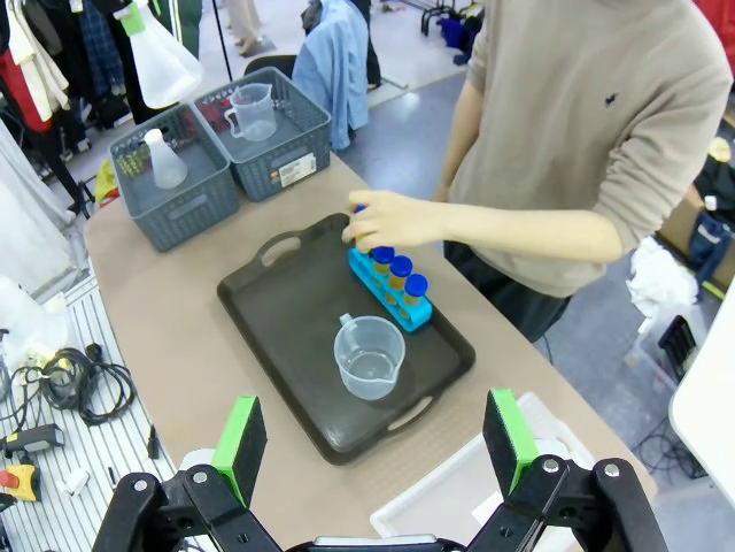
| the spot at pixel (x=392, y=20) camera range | 327.6 cm |
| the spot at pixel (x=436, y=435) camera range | 60.2 cm |
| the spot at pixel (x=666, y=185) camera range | 42.0 cm |
